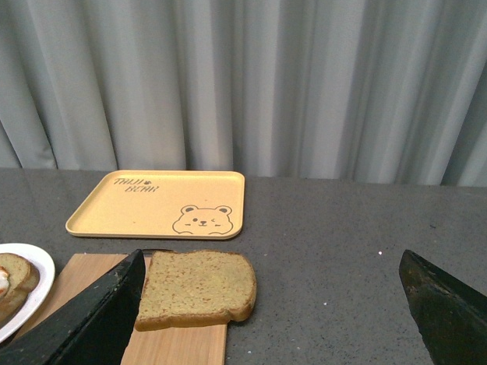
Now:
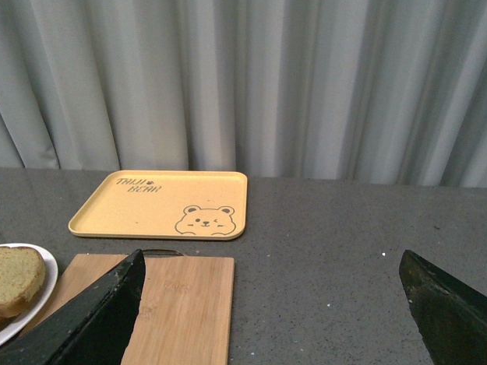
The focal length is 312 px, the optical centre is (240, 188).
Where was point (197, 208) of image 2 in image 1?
[194, 207]
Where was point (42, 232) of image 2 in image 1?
[39, 232]
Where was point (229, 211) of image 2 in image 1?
[226, 210]
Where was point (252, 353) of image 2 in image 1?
[249, 352]
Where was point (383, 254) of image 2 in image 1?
[380, 252]
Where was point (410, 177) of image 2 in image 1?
[406, 177]
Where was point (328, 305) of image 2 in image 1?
[325, 303]
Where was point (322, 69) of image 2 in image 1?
[318, 69]
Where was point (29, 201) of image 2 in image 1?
[26, 202]
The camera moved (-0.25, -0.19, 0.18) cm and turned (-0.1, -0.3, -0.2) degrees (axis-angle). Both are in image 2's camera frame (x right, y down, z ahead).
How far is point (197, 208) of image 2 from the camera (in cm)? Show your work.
Match in image 1: (194, 207)
Lens distortion: small
Without the rotation = (194, 207) rotated by (0.1, 0.3, 0.2) degrees = (196, 206)
Parallax in y = 206 - 208 = -2 px, too small to triangulate
Estimated depth ≈ 60.0 cm
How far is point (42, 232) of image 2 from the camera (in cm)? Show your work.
Match in image 1: (39, 232)
Lens distortion: small
Without the rotation = (39, 232) rotated by (0.1, 0.3, 0.2) degrees = (41, 231)
Parallax in x = 41 - 42 = -1 px, too small to triangulate
Estimated depth ≈ 54.5 cm
